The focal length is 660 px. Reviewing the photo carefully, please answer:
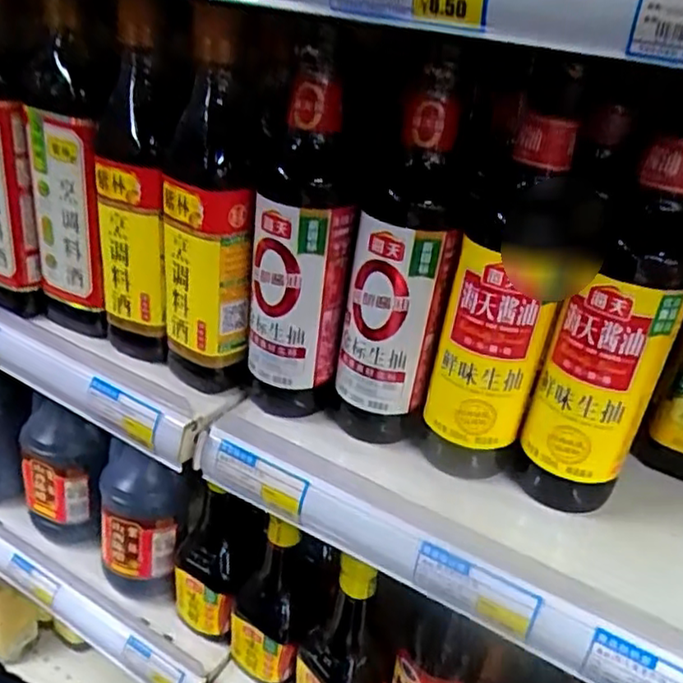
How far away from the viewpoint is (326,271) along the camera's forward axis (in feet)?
1.394

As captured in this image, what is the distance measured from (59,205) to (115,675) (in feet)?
2.195

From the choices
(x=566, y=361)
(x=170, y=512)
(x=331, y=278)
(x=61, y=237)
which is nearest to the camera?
(x=566, y=361)

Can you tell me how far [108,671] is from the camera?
2.884 ft

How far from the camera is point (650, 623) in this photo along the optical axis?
0.332 m

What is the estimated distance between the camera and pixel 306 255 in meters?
0.409

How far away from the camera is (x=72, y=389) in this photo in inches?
20.12

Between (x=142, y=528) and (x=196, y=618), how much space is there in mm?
100

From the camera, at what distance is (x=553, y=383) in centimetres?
38.8

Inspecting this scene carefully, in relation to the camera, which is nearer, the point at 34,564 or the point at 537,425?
the point at 537,425

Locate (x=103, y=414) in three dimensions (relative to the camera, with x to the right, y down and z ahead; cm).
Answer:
(-17.9, 5.5, 49.4)

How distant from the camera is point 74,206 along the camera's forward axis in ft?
1.604

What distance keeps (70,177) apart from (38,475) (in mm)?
353

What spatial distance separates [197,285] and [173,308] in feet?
0.110

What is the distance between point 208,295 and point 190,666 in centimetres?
36.5

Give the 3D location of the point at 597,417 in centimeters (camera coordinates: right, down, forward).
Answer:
(14.5, 4.3, 37.4)

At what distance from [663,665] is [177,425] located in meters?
0.321

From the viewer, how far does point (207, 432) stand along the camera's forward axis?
45.2 centimetres

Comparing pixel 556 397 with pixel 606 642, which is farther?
pixel 556 397

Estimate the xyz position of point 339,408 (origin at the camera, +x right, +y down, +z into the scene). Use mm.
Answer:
(-1, 48, 473)

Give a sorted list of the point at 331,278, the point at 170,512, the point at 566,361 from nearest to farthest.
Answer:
the point at 566,361 → the point at 331,278 → the point at 170,512

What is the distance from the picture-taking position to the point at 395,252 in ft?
1.281

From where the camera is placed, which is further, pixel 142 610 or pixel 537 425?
pixel 142 610
